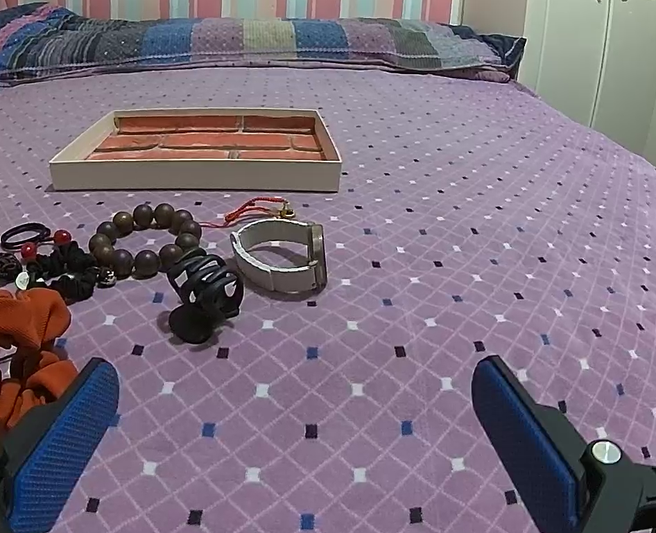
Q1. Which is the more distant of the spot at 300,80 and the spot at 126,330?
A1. The more distant is the spot at 300,80.

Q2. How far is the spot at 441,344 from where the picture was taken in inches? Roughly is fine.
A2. I'd say 10 inches.

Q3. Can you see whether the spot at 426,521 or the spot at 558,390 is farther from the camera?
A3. The spot at 558,390 is farther.

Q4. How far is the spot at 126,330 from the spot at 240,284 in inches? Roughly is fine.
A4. They're about 3 inches apart.

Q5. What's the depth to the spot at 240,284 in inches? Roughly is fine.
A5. The depth is 10 inches.

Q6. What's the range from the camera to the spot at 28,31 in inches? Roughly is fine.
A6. Close to 45 inches.

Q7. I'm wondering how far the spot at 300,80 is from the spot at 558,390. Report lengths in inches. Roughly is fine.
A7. They're about 39 inches apart.

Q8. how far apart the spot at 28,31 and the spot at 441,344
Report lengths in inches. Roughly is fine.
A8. They're about 69 inches apart.

